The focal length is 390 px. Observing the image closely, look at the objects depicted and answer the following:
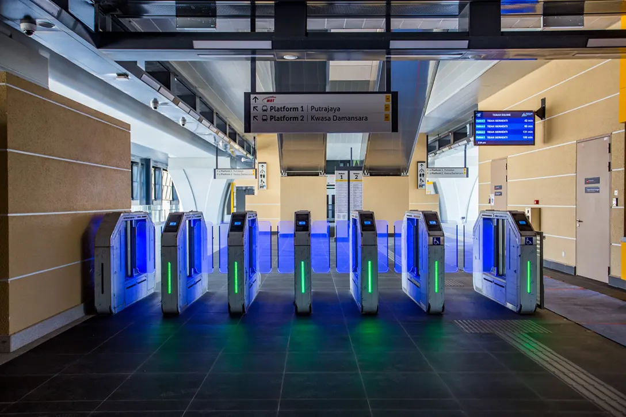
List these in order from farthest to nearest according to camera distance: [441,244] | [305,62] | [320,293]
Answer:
[305,62]
[320,293]
[441,244]

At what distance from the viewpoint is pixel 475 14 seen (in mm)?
4098

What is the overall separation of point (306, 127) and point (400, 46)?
5.05 feet

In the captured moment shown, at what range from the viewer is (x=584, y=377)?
124 inches

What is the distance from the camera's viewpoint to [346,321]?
470 cm

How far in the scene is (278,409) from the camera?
267 cm

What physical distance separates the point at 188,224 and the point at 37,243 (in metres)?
2.25

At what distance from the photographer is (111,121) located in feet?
18.2

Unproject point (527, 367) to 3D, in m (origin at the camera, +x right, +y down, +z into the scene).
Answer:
(1.83, 1.36, 3.35)

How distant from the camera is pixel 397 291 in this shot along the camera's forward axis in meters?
6.29

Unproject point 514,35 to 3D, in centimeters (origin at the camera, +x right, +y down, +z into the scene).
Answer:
(209, -179, 406)

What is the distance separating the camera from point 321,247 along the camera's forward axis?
474 inches

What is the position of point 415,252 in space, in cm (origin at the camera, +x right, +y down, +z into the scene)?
(153, 66, 586)

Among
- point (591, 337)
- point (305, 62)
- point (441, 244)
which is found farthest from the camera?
point (305, 62)

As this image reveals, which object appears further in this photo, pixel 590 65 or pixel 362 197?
pixel 362 197

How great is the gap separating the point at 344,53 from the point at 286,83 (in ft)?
13.3

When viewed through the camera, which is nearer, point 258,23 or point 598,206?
point 258,23

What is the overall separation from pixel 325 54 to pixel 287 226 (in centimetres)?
1087

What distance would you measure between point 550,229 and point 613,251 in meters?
1.73

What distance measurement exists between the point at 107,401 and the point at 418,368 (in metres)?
2.41

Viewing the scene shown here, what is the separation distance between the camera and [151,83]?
6.41 m

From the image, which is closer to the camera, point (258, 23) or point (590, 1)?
point (590, 1)

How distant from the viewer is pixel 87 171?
16.4 feet
